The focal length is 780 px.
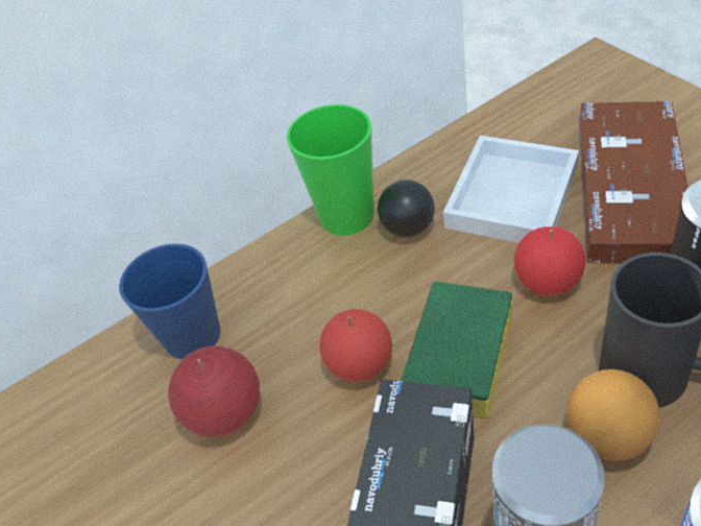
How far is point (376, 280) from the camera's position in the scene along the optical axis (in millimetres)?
749

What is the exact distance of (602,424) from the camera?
551 mm

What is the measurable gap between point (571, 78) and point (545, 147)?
0.155m

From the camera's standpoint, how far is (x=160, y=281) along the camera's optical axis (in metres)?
0.717

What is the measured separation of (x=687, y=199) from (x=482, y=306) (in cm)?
18.4

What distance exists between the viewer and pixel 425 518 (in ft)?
1.666

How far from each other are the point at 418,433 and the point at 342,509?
0.100m

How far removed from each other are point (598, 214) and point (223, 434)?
39.1 cm

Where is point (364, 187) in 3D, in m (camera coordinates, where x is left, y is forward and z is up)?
(-0.014, 0.754, 0.073)

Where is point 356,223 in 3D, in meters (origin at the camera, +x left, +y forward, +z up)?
(-0.006, 0.784, 0.039)

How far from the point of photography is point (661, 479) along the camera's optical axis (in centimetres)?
57.5

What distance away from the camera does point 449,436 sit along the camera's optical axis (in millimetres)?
544

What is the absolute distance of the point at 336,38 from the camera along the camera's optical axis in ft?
3.513

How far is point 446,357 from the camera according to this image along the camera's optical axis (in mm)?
638
